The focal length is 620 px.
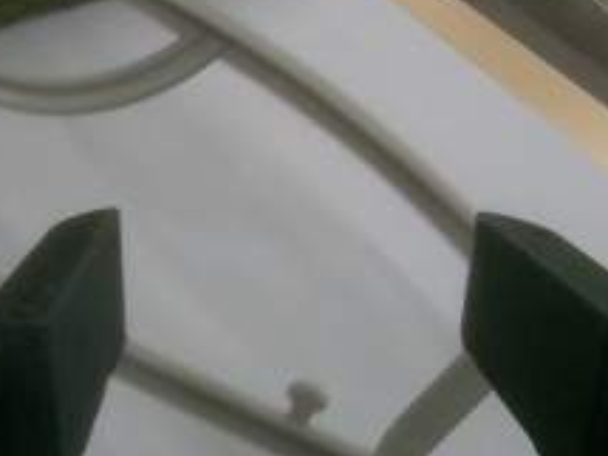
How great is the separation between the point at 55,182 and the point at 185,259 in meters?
0.079

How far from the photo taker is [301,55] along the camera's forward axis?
0.410 m

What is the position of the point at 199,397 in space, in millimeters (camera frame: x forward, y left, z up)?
(257, 44, -71)

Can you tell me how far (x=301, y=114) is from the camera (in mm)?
376

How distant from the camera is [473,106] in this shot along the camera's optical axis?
0.422m

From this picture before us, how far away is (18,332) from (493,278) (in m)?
0.068

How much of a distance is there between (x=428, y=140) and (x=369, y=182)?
60 millimetres

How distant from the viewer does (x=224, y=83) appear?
37.7 centimetres

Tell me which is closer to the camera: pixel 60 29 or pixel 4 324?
pixel 4 324

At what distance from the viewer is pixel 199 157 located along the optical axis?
33.6 cm

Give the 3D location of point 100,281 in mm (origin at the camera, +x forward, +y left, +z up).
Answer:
(81, 28, -7)

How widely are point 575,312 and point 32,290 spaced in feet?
0.213

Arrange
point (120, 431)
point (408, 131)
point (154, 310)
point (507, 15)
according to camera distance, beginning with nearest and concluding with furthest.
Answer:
point (120, 431) → point (154, 310) → point (408, 131) → point (507, 15)

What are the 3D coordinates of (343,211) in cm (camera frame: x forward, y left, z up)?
(33.9, -2.1, 0.9)

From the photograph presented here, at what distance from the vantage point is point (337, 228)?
0.331 m

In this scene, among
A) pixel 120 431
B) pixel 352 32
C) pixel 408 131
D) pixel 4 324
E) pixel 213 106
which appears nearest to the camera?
pixel 4 324

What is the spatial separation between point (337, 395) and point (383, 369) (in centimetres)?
2.6

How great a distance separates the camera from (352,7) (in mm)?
463

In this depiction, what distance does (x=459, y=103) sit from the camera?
0.420m

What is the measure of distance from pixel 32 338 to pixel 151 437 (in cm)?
19.8

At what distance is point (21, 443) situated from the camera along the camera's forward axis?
64 mm

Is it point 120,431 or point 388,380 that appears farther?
point 388,380

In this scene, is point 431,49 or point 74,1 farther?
point 431,49
